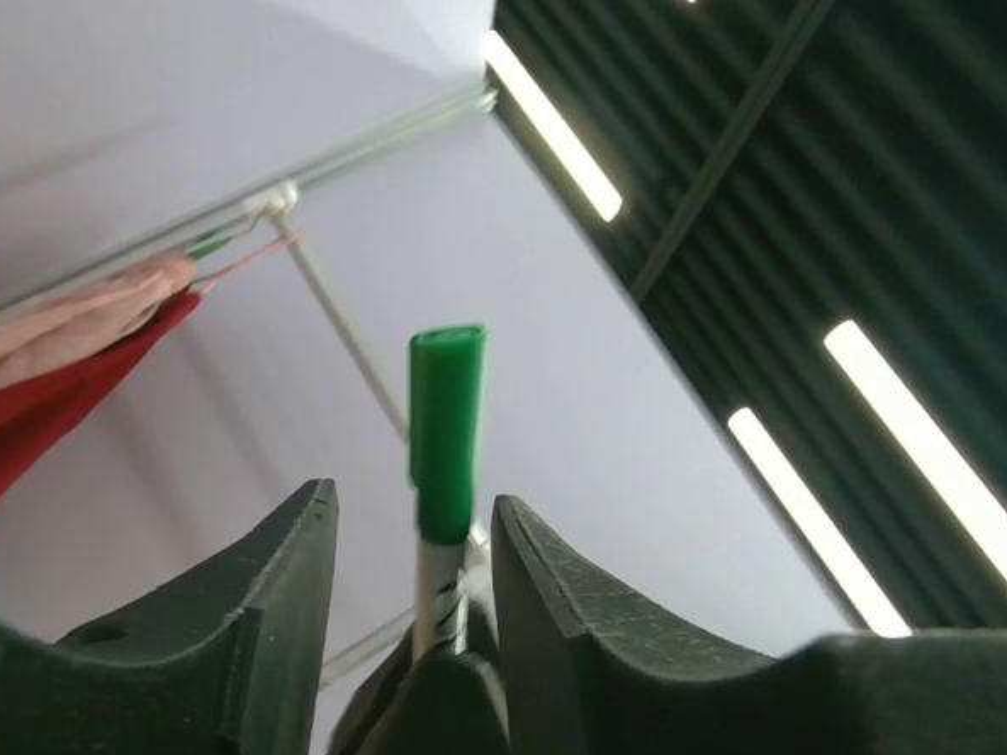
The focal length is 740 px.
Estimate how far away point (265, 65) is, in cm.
87.0
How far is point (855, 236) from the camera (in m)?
2.145
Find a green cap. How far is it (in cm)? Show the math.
Pixel: (447, 348)
Edge pixels: (410, 435), (476, 435)
Apparent size = 476 − 410 = 66 px
Physical size ≈ 1.1 cm
Depth = focal length × physical size / apparent size = 740 × 1.1 / 66 = 12.3 cm
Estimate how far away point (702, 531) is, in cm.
91.7
